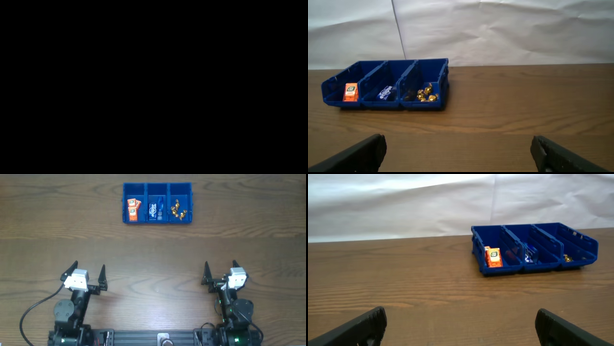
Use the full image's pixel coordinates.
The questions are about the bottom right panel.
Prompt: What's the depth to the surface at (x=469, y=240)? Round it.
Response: Depth: 23in.

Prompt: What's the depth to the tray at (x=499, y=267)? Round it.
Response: Depth: 15in.

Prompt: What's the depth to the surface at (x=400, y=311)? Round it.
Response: Depth: 12in.

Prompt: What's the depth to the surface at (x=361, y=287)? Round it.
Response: Depth: 14in.

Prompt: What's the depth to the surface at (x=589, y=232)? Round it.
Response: Depth: 25in.

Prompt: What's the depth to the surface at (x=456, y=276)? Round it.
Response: Depth: 16in.

